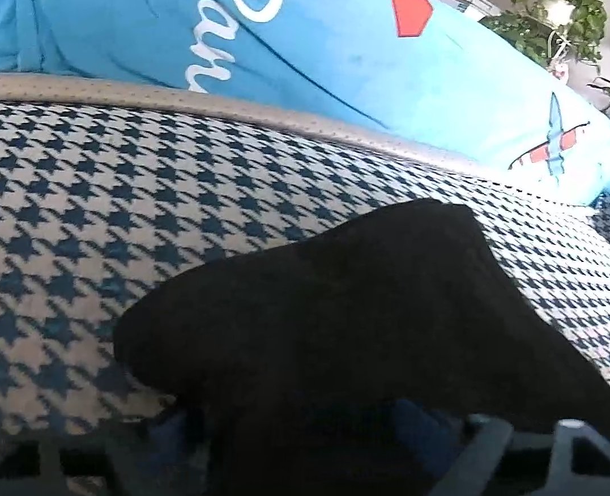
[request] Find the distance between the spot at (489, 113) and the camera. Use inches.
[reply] 18.4in
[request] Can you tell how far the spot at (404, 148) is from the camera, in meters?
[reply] 0.416m
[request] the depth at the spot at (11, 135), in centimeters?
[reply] 22.1cm
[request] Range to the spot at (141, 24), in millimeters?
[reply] 290mm
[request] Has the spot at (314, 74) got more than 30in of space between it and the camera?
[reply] no
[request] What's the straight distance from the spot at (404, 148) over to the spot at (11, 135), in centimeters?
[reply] 35.0cm
